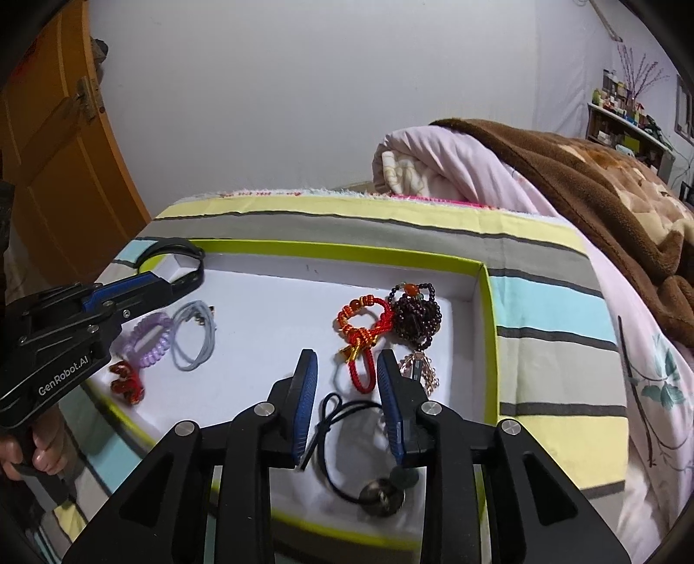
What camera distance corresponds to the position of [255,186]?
44.61 inches

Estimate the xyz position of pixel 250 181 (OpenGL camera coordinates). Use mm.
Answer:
(-442, 509, -1110)

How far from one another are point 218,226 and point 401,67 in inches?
44.07

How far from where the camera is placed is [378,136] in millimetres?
1070

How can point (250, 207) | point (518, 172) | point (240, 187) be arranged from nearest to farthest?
point (250, 207)
point (518, 172)
point (240, 187)

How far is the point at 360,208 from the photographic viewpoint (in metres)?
0.257

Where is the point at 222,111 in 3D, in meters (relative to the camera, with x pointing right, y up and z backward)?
(-0.513, 0.750, -0.839)

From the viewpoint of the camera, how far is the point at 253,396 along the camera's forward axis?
14.0 cm

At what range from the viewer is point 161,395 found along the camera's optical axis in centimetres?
14.1

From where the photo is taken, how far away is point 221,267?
0.712 feet

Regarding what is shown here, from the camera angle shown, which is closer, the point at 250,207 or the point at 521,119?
the point at 250,207

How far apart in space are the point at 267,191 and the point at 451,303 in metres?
0.269

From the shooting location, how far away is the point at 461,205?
24.5 cm

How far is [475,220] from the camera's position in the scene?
0.225 m

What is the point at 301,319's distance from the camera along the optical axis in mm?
175

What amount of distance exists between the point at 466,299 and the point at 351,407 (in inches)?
3.91

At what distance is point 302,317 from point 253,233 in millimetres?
130

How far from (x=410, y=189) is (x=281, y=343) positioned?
400 millimetres

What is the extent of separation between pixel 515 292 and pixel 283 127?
3.712 ft

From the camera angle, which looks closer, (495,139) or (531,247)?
(531,247)

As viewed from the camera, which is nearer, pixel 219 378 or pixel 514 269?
pixel 219 378

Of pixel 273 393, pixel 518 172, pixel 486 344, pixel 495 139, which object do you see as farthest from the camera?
pixel 495 139

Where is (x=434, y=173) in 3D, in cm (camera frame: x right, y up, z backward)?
(16.0, 21.1, -42.7)
